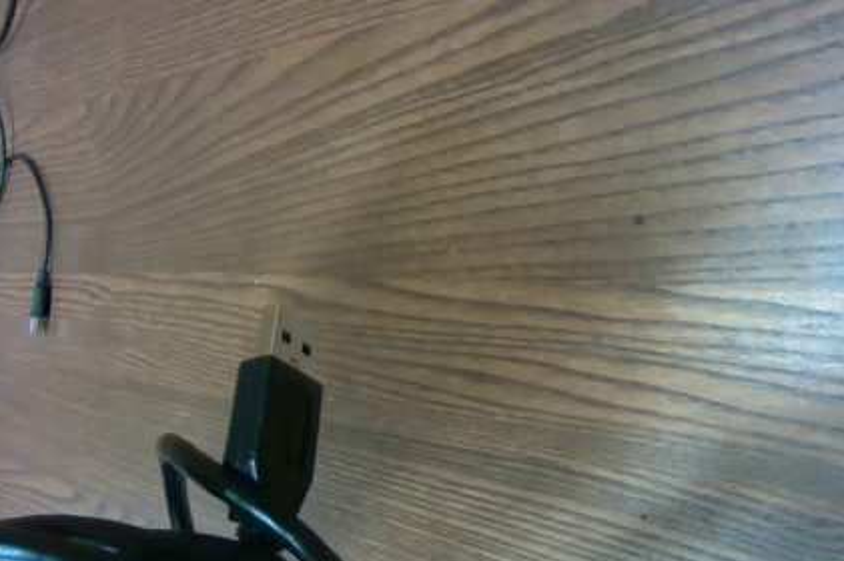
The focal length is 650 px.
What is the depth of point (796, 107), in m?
0.206
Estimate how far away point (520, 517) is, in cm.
26.9
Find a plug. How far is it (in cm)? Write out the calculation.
Pixel: (269, 451)
Endpoints: (232, 403), (317, 417)
Apparent span = √((317 − 232)² + (417 − 403)²) = 86 px
Actual span ≈ 1.6 cm
Depth = focal length × actual span ÷ apparent span = 650 × 1.6 ÷ 86 = 12.1 cm
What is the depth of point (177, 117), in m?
0.397
